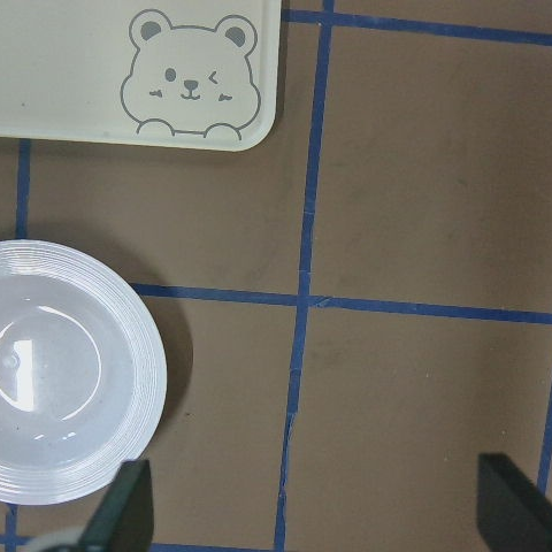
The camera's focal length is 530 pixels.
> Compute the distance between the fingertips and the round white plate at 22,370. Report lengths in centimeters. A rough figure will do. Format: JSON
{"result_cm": 38}
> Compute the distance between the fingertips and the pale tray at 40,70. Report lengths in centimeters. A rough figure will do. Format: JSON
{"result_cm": 42}
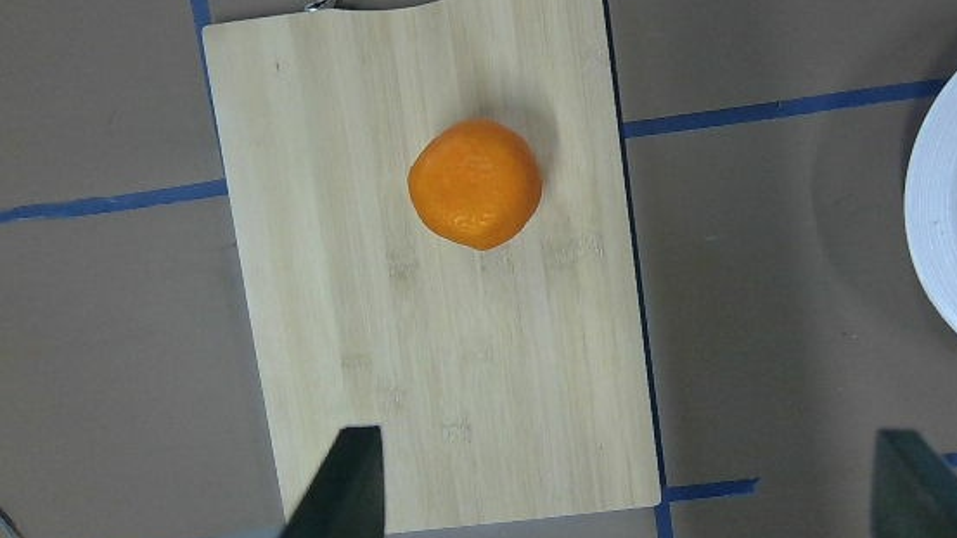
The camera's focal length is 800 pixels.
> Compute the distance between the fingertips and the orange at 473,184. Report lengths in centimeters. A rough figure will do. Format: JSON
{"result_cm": 28}
